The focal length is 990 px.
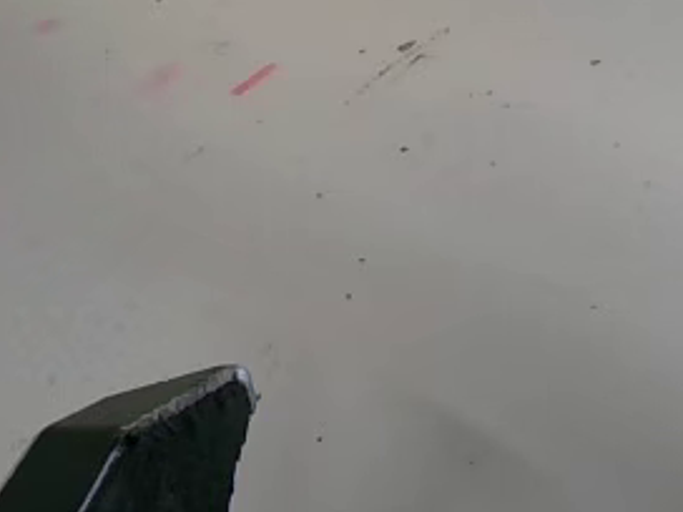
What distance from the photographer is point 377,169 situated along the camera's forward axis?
7.24 inches

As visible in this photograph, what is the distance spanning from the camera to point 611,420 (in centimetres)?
13.7

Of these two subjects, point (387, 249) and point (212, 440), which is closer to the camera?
point (212, 440)

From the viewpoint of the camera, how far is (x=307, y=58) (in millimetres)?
211

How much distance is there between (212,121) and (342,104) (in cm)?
2.6

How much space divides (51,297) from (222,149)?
4.3 cm

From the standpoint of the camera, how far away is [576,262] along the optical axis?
16.0 cm

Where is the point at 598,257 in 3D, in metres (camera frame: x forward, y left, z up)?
(0.160, -0.042, 0.000)

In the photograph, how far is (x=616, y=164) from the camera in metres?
0.17

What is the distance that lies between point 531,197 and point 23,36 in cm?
12.4

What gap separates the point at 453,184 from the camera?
17.8 centimetres

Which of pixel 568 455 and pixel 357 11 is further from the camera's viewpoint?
pixel 357 11

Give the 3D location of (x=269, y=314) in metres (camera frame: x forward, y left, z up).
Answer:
(0.164, 0.011, -0.010)

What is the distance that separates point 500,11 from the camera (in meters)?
0.21

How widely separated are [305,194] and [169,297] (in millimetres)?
31

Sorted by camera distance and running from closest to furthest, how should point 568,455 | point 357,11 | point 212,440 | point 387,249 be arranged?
point 212,440, point 568,455, point 387,249, point 357,11

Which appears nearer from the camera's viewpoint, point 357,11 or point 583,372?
point 583,372

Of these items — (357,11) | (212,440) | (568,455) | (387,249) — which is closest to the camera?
(212,440)

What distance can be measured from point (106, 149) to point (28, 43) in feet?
0.15

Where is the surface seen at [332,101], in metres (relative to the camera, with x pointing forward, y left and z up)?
(0.200, 0.001, 0.030)

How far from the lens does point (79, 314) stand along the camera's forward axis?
17.1cm

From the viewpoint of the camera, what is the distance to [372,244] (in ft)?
0.56

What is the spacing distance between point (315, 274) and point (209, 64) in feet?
0.22
